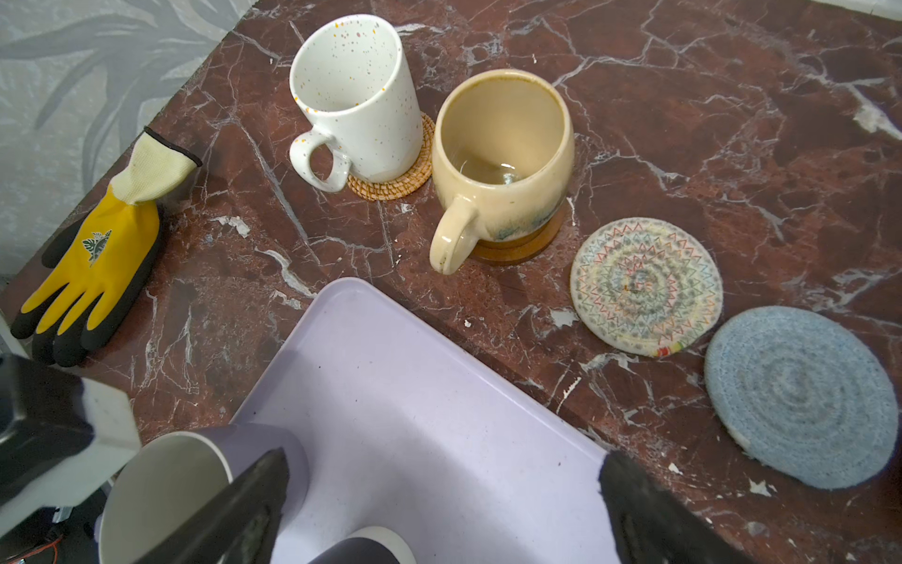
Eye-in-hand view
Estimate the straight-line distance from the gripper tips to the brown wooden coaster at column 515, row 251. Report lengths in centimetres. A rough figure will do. The fingertips are 20 cm from the brown wooden coaster at column 515, row 251.
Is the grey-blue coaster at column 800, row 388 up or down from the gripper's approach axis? For pointing at the grey-blue coaster at column 800, row 388, the required vertical shift in the gripper's frame is down.
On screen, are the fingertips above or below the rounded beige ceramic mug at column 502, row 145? The fingertips appear below the rounded beige ceramic mug at column 502, row 145 in the image.
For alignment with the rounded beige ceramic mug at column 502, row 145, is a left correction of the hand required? no
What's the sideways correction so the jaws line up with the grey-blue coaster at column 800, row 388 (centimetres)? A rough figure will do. 24 cm to the right, roughly.
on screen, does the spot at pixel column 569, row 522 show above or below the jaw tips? The spot at pixel column 569, row 522 appears below the jaw tips in the 2D image.
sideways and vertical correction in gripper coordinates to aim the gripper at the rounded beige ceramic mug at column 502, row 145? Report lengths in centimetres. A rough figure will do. The alignment correction needed for the rounded beige ceramic mug at column 502, row 145 in the gripper's own frame is 5 cm to the right and 7 cm up.
